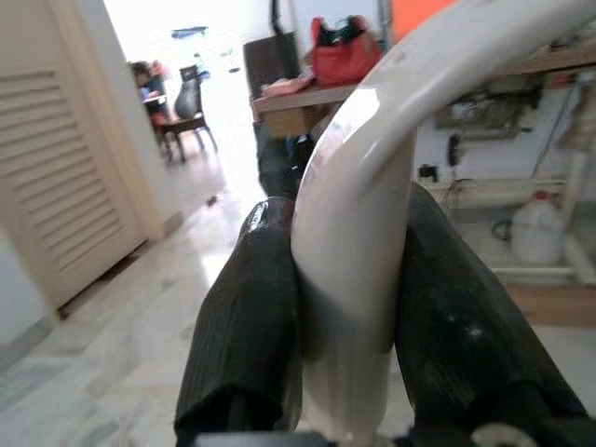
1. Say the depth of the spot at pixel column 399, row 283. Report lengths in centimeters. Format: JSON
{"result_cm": 6.6}
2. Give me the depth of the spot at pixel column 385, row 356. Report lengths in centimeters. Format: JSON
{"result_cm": 7.8}
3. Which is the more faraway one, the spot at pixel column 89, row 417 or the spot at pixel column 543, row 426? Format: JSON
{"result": "spot at pixel column 89, row 417"}
